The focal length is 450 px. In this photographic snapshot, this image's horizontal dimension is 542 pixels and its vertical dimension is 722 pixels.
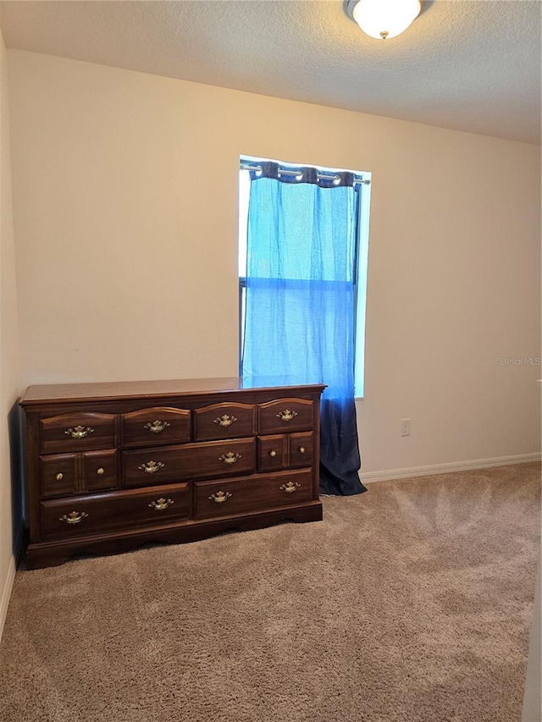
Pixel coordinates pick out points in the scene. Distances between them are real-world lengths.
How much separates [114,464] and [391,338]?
196 centimetres

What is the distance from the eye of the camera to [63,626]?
64.5 inches

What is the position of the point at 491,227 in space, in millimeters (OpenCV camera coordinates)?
(1621, -983, 3342)

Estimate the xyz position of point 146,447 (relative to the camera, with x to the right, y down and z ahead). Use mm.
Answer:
(-594, 413, 2176)

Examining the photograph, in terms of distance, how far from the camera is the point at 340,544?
7.41 ft

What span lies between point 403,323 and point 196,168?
1680 millimetres

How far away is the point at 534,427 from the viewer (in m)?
3.64

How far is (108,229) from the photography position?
2439 mm

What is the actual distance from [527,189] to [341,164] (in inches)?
61.9

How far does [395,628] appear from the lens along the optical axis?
5.41ft

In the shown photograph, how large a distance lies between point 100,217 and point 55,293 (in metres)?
0.46

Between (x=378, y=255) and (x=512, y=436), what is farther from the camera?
(x=512, y=436)

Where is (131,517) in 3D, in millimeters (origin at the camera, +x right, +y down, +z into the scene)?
(-662, 745, 2162)

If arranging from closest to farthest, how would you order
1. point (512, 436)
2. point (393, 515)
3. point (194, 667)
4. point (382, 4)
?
1. point (194, 667)
2. point (382, 4)
3. point (393, 515)
4. point (512, 436)

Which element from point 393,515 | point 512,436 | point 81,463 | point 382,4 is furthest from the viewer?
point 512,436

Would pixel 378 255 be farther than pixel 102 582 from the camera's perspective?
Yes

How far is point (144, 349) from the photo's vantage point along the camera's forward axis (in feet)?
8.37

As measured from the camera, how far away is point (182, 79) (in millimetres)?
2488

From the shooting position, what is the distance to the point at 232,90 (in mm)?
2590

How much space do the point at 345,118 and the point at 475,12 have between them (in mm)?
1066

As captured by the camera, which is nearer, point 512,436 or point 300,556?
point 300,556

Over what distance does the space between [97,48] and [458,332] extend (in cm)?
280

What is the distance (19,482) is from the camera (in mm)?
2279
